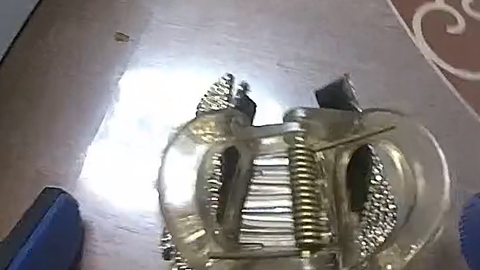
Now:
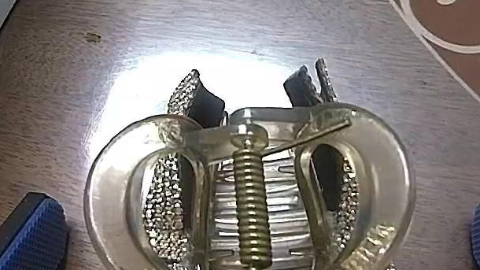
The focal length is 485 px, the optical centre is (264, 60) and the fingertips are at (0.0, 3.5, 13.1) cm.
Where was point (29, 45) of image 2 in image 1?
[51, 44]
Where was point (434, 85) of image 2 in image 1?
[441, 107]
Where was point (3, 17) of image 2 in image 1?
[26, 15]
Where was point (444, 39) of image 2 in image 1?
[451, 65]
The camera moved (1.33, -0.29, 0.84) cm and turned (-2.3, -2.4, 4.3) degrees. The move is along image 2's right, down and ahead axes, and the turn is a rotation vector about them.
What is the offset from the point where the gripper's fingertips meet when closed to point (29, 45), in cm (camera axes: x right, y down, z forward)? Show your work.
Match in image 1: (51, 44)
Lens distortion: too large to triangulate
Depth ≈ 14.6 cm
Right of the camera ≈ -7.7 cm
Down from the camera ≈ -0.5 cm
From the fingertips = (right, down, depth) − fingertips = (-7.7, -0.5, 14.6) − (0.0, 3.5, 13.1) = (-7.7, -4.0, 1.5) cm
Between the fingers? no
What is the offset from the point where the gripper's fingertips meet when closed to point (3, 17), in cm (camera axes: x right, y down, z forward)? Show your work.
Match in image 1: (26, 15)
Lens distortion: too large to triangulate
Depth ≈ 14.9 cm
Right of the camera ≈ -8.9 cm
Down from the camera ≈ -1.5 cm
From the fingertips = (right, down, depth) − fingertips = (-8.9, -1.5, 14.9) − (0.0, 3.5, 13.1) = (-8.9, -5.0, 1.8) cm
Between the fingers? no
